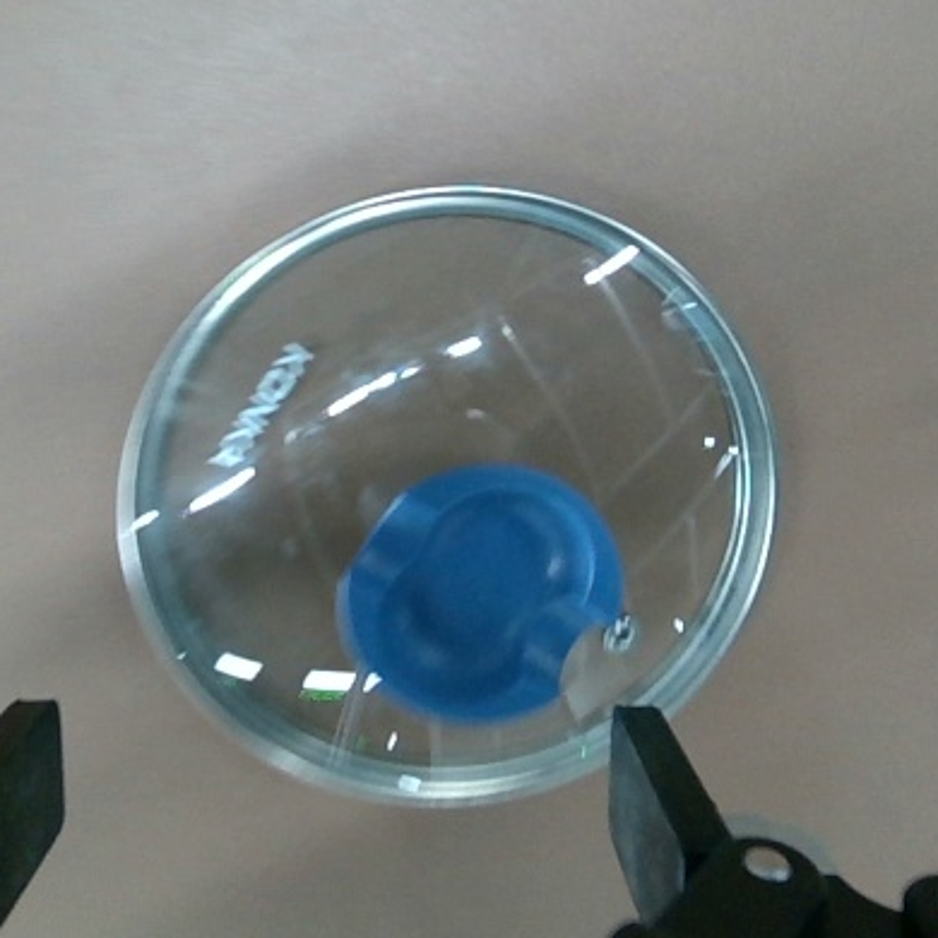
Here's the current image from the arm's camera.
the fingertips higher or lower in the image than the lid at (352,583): lower
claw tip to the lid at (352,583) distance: 0.046 metres
